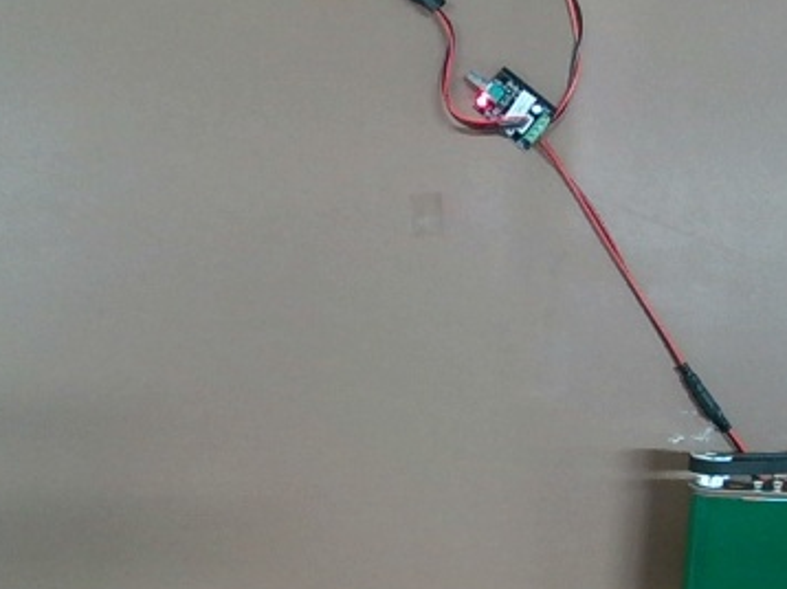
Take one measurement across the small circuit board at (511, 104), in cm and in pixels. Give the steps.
Real size ≈ 6.4 cm
Edge pixels: (474, 73), (544, 133)
Size in the image = √((544 - 474)² + (133 - 73)²) = 92 px
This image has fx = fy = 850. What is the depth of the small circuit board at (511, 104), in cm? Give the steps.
Distance from the camera = focal length · real size / size in the image = 850 · 6.4 / 92 = 59.1 cm
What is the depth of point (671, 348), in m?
0.616
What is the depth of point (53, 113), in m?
0.575
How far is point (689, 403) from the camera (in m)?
0.622
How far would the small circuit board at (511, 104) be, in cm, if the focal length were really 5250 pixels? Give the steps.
Distance from the camera = focal length · real size / size in the image = 5250 · 6.4 / 92 = 365.2 cm
